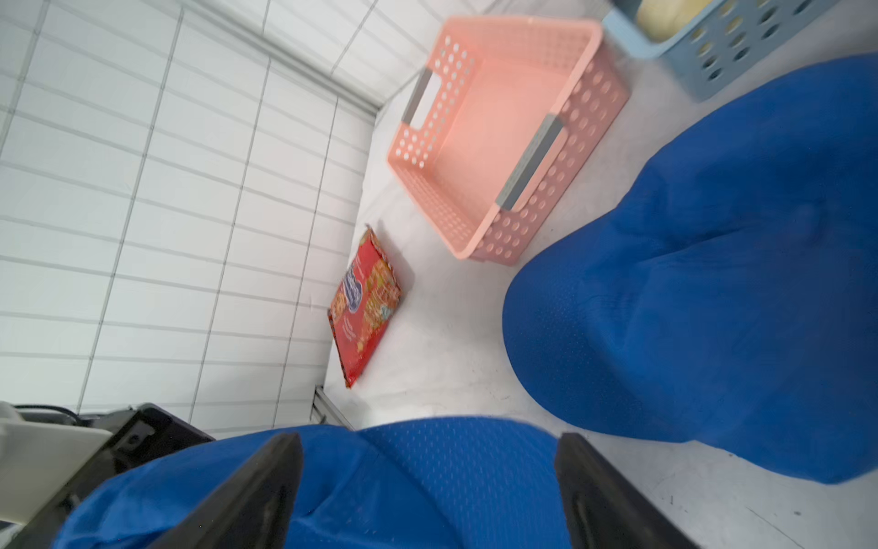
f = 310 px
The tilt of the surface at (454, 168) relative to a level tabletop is 0°.
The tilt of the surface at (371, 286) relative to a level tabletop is 8°.
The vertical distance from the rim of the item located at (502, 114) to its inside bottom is 8.3 centimetres.
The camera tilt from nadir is 53°.
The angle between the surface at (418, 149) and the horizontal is 84°.
